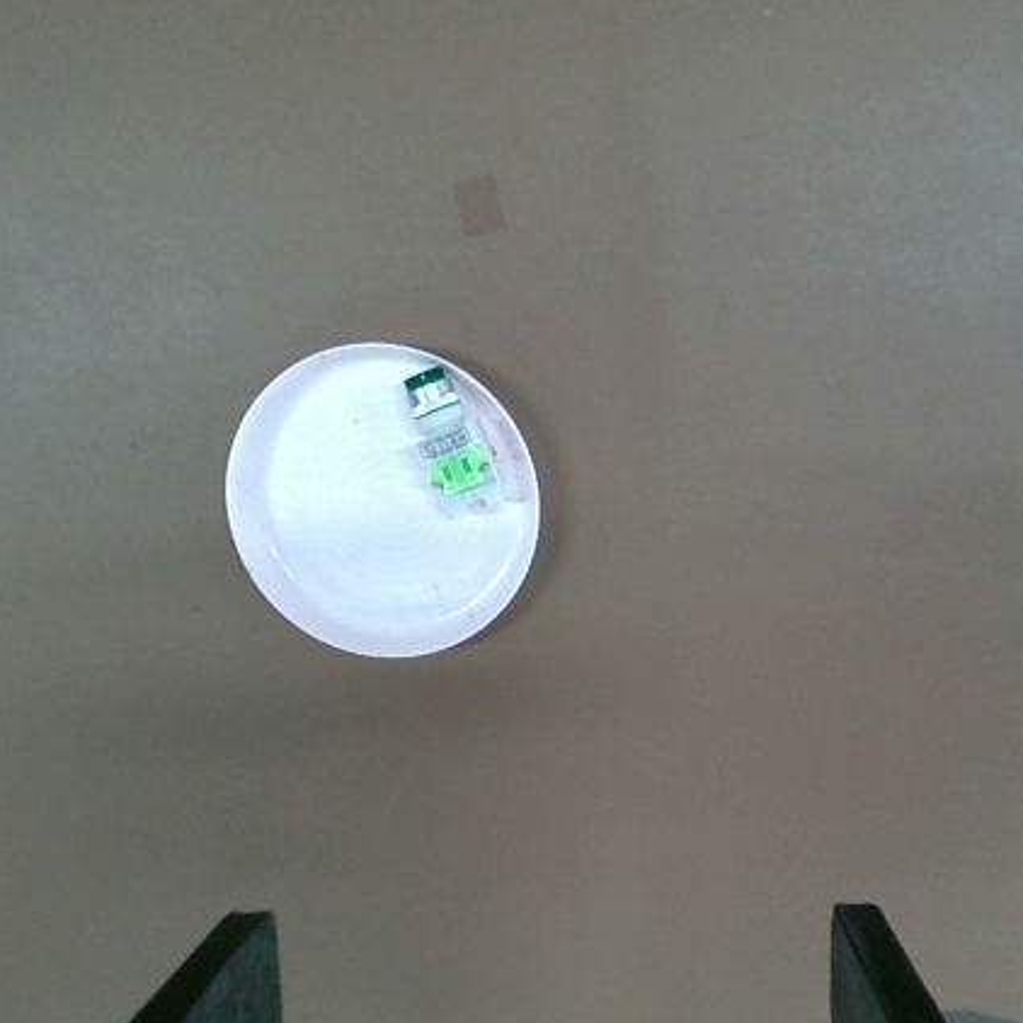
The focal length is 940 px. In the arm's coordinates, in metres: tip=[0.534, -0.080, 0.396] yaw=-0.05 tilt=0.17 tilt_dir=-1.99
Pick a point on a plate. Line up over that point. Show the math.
Plate: pixel (347, 536)
Where the gripper would land: (645, 511)
Gap right in the picture ≈ -0.180 m
Gap up in the picture ≈ -0.014 m
Picture right, in the arm's axes = (cos(yaw), sin(yaw)) = (cos(-0.05), sin(-0.05)) = (0.999, -0.050)
Picture up, in the arm's axes = (-sin(yaw), cos(yaw)) = (0.050, 0.999)
Move = gap right × picture right + gap up × picture up = -0.180 × (0.999, -0.050) + (-0.014) × (0.050, 0.999) = (-0.181, -0.005) m
Goal = tip + move = (0.534, -0.080) + (-0.181, -0.005) = (0.353, -0.085) m
Length of the move = √((-0.181)² + (-0.005)²) = 0.181 m
Lined up to begin with (within 0.02 m)? 0.181 ≥ 0.02, so no
